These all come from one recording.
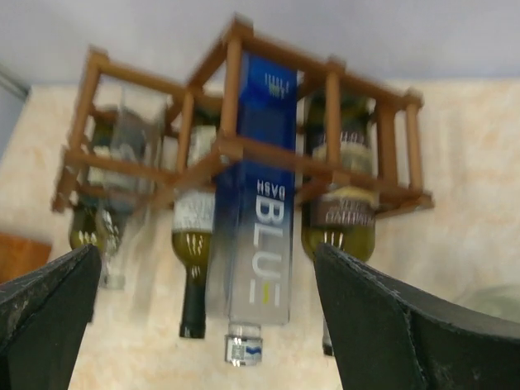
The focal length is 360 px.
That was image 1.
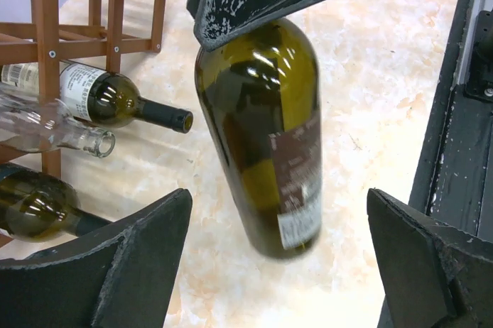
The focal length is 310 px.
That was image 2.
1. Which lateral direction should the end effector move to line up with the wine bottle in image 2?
left
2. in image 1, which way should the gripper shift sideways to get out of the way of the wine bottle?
left
